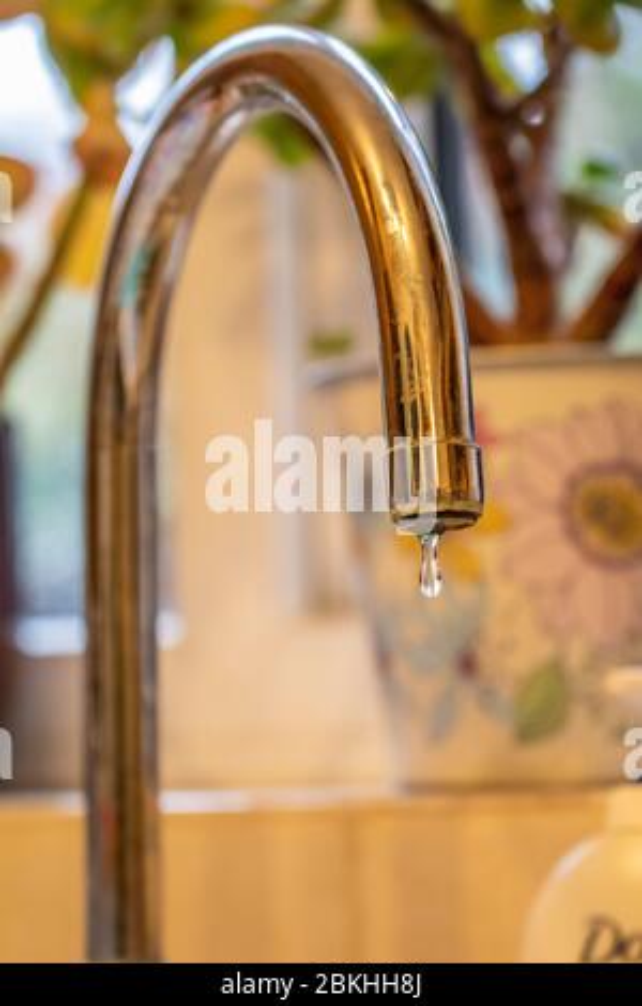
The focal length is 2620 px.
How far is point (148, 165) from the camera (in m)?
0.78
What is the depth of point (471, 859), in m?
0.91
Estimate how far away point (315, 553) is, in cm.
110.5
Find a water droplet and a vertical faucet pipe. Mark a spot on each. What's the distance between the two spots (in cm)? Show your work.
Water droplet: at (431, 568), depth ≈ 63.6 cm
Vertical faucet pipe: at (138, 369), depth ≈ 81.3 cm
Offset in the image plane ≈ 10.1 cm
Depth offset = 81.3 − 63.6 = 17.7 cm
Straight-line distance = √(offset in the image plane² + depth offset²) = √(10.1² + 17.7²) = 20.4 cm
